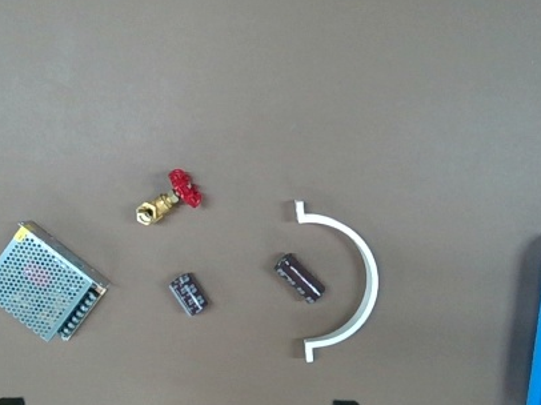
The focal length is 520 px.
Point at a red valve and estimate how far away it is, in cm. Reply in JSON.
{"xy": [187, 191], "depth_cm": 59.4}
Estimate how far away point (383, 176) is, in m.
0.626
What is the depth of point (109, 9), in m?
0.618
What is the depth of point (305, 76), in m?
0.616
